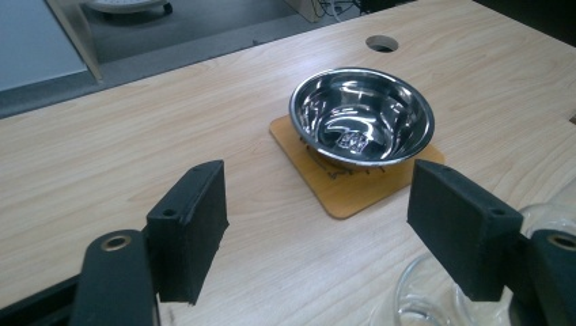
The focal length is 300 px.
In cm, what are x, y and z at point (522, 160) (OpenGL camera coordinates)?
(24.4, 0.2, -30.5)

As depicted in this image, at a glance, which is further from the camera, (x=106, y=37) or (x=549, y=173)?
(x=106, y=37)

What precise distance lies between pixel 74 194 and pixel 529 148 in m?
0.467

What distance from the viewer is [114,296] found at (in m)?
0.049

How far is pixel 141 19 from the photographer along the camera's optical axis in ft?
5.500

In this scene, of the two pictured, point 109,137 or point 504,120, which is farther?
point 504,120

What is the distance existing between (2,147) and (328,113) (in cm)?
35.0

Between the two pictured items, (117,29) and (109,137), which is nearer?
(109,137)

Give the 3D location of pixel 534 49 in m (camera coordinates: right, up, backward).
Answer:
(0.369, 0.170, -0.439)

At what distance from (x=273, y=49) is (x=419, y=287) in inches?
14.03

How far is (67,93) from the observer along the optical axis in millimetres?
1272

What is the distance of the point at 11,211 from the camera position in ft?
0.869

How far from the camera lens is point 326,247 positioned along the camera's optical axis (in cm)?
24.6

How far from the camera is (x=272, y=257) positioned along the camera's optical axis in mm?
241

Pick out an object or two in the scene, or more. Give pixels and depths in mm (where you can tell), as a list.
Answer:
- steel bowl (360, 116): 321 mm
- clear glass (421, 299)
- square wooden coaster (340, 194): 274 mm

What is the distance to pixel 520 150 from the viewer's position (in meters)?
0.315

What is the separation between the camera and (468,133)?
33.0 cm

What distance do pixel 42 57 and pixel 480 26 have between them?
4.890 ft
